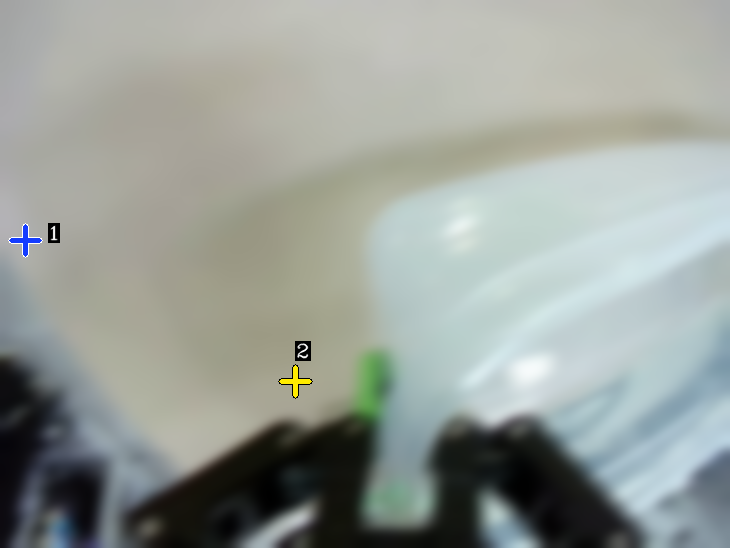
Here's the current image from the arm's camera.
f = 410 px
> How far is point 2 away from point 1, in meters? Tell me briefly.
Around 0.156 meters.
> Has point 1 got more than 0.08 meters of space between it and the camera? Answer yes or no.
yes
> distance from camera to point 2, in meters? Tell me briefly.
About 0.217 meters from the camera.
